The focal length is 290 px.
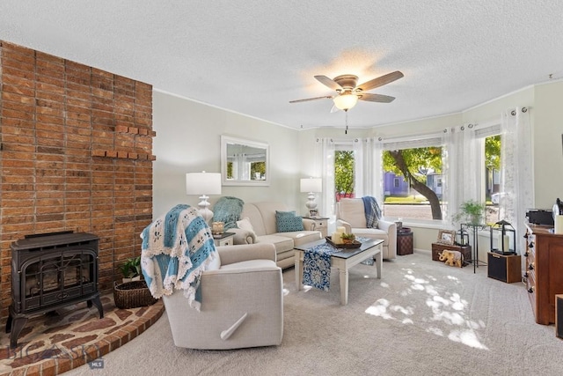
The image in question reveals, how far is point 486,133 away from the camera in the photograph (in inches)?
175

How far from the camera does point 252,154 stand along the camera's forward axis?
509 cm

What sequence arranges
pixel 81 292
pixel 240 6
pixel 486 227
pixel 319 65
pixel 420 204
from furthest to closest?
pixel 420 204
pixel 486 227
pixel 319 65
pixel 81 292
pixel 240 6

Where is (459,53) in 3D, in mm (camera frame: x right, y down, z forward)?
(1652, -1248, 2662)

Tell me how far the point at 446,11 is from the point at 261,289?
2.37m

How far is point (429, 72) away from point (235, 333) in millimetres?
3174

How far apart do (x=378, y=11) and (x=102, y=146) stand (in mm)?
2929

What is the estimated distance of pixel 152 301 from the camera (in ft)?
9.12

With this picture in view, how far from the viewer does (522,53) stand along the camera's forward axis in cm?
268

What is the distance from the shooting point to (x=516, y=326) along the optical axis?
8.01 ft

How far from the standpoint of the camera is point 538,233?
2.53 meters

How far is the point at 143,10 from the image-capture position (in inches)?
80.0

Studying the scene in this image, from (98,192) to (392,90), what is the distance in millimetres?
3677

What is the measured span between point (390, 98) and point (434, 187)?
303cm

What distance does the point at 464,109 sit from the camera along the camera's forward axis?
4695mm

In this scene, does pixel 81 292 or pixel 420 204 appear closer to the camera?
pixel 81 292

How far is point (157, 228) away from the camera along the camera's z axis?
199 cm

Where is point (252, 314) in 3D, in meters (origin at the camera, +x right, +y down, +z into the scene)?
(-0.21, 0.91, 2.06)

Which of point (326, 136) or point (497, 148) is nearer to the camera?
point (497, 148)

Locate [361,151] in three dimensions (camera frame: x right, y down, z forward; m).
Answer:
(1.65, -0.76, 5.88)

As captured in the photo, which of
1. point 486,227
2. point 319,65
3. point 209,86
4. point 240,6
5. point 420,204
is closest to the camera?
point 240,6

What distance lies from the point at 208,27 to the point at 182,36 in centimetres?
28

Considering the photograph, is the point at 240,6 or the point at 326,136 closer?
the point at 240,6
